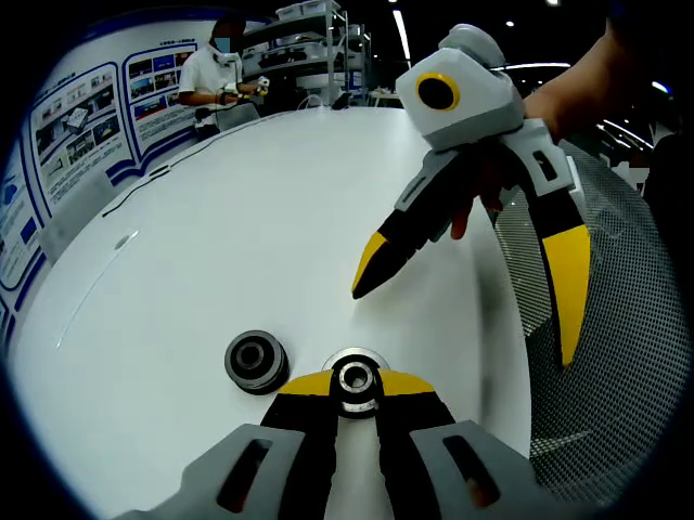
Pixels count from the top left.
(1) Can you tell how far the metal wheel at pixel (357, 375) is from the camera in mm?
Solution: 127 mm
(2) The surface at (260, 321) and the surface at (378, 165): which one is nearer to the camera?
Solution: The surface at (260, 321)
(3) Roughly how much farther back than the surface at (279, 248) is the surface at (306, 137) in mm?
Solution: 371 mm
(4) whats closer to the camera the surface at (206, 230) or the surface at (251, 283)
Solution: The surface at (251, 283)
